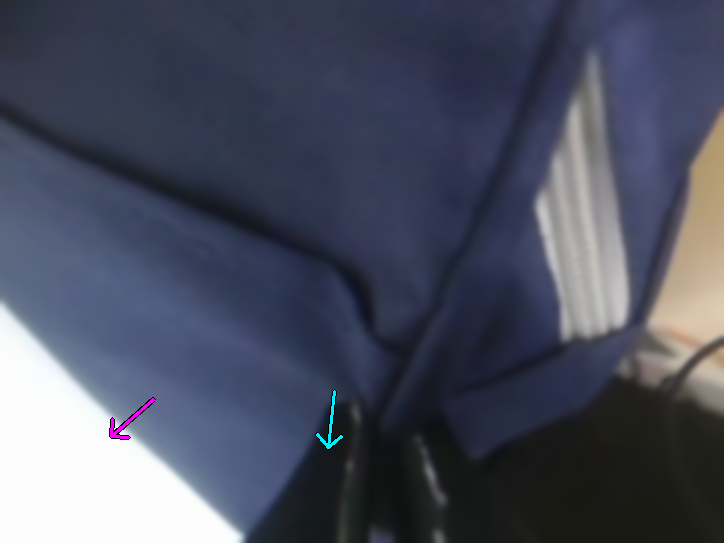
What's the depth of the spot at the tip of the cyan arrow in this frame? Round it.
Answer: I'd estimate 0.10 m.
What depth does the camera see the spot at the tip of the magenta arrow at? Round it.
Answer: 0.25 m.
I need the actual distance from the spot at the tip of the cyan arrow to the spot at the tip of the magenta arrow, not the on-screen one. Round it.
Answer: Around 0.17 m, point to point.
